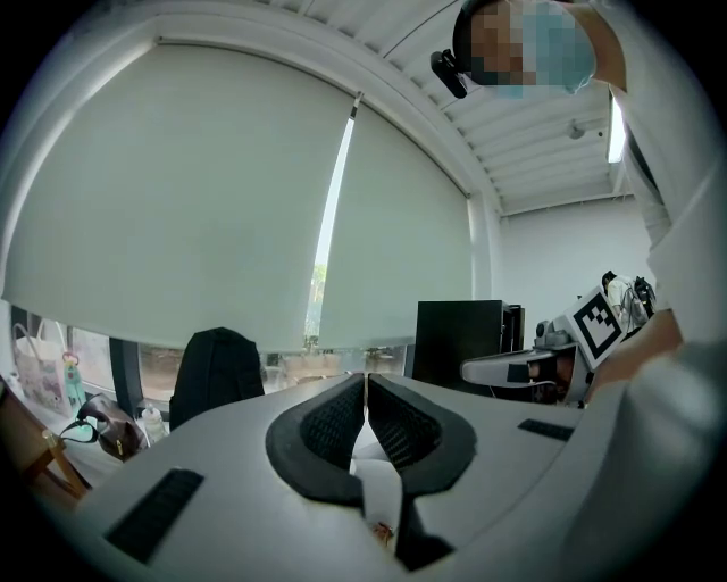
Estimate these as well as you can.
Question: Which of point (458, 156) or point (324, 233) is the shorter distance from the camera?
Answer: point (324, 233)

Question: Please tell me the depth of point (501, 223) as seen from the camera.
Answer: 231.7 centimetres

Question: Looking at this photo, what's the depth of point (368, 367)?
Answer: 111.2 centimetres

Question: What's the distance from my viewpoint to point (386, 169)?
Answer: 101.1 centimetres

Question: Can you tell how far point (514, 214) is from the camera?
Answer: 215.5 centimetres

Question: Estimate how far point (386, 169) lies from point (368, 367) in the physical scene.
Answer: 135.3 centimetres

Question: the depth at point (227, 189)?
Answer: 51.1 centimetres

